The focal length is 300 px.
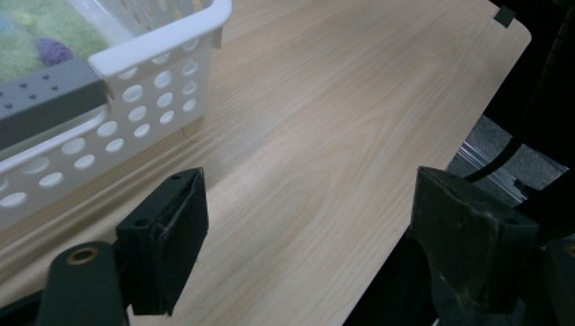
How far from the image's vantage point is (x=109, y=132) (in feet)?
0.44

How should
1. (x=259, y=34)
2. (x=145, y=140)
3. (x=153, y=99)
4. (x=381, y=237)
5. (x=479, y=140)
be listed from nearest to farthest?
1. (x=153, y=99)
2. (x=145, y=140)
3. (x=381, y=237)
4. (x=259, y=34)
5. (x=479, y=140)

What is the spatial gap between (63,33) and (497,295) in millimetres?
212

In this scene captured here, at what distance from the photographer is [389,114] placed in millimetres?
240

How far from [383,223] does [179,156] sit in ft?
0.44

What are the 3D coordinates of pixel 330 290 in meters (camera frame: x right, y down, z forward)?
(0.023, 0.069, 0.161)

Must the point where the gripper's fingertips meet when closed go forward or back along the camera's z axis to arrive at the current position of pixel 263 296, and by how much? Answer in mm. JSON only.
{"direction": "forward", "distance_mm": 37}

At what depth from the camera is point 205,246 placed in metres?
0.15

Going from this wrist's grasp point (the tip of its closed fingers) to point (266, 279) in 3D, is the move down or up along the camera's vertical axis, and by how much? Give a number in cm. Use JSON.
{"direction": "down", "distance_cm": 5.4}

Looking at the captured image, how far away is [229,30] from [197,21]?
134mm

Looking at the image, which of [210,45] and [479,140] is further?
[479,140]

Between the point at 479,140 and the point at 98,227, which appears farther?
the point at 479,140

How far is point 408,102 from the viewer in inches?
9.95

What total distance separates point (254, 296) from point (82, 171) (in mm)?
105

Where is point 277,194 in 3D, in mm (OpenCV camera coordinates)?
(-6, 19, 180)

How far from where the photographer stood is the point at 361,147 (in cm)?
21.6

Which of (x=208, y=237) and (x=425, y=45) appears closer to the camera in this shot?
(x=208, y=237)

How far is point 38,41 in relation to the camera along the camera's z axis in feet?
0.47

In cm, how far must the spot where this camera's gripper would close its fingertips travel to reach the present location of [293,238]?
6.7

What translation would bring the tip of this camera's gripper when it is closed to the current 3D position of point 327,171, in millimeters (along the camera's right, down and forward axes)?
(17, -2, 84)

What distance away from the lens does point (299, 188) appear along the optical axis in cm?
18.7

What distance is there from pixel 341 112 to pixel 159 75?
0.14m

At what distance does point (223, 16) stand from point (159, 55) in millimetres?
33

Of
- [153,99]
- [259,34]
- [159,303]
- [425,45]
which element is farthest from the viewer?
[425,45]

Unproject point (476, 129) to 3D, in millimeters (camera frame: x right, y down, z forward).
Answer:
(815, -145, 1261)

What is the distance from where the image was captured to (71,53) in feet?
0.50

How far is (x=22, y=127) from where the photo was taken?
86 mm
